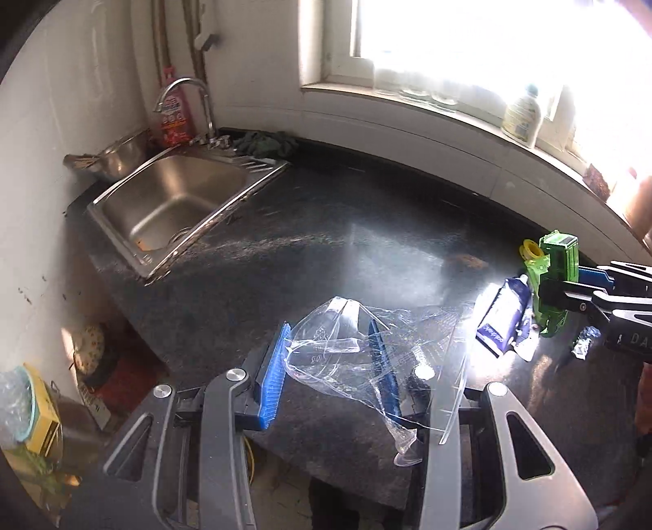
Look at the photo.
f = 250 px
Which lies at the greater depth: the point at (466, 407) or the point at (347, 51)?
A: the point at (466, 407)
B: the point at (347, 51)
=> B: the point at (347, 51)
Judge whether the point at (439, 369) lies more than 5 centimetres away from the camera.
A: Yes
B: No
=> A: Yes
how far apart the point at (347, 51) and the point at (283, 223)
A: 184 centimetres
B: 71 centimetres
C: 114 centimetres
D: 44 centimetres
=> D: 44 centimetres
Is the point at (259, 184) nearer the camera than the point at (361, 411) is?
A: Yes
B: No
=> B: No
